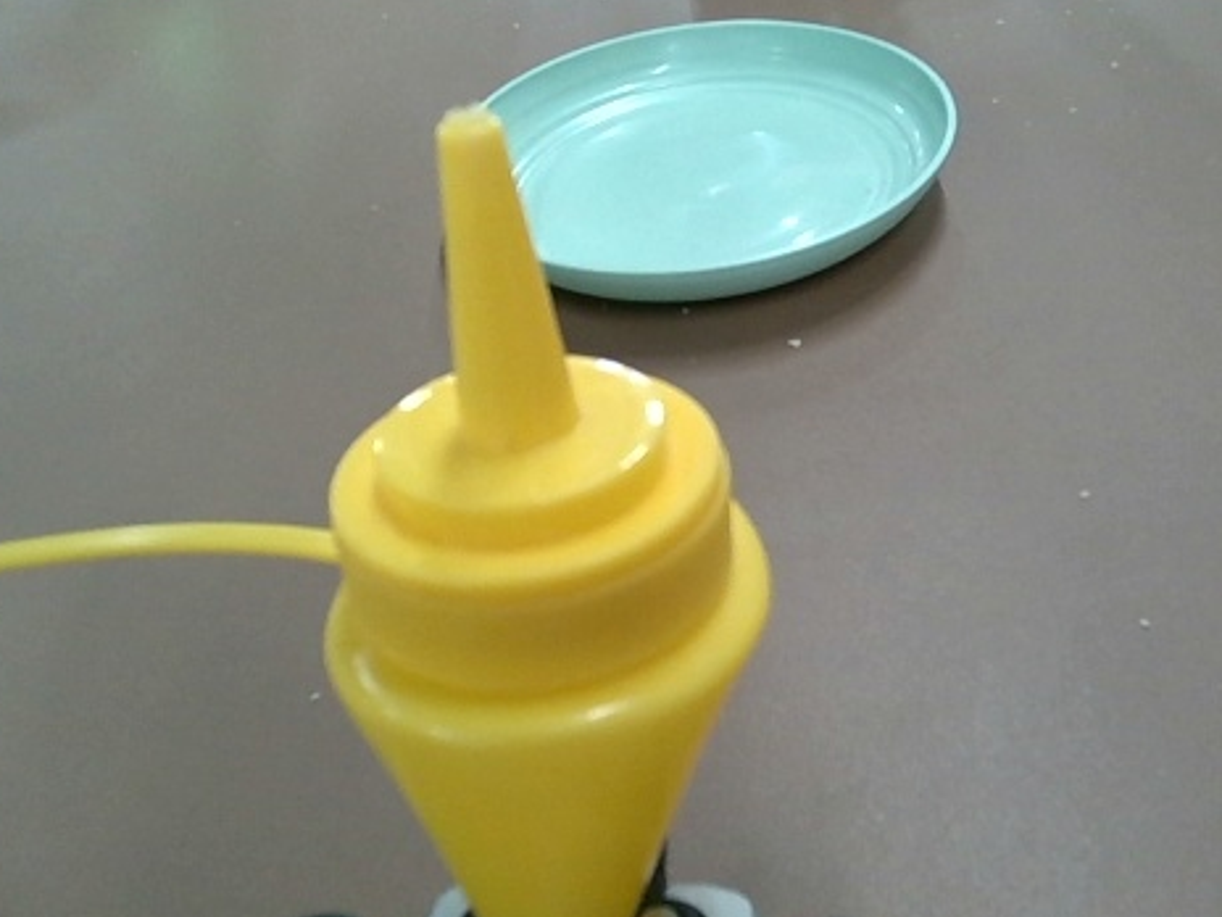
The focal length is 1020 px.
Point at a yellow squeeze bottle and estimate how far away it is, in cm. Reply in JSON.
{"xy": [551, 610], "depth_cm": 9.0}
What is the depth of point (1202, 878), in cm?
20.5
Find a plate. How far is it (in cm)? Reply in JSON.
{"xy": [696, 162], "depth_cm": 41.8}
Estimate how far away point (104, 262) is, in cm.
42.7
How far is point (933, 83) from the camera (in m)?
0.40
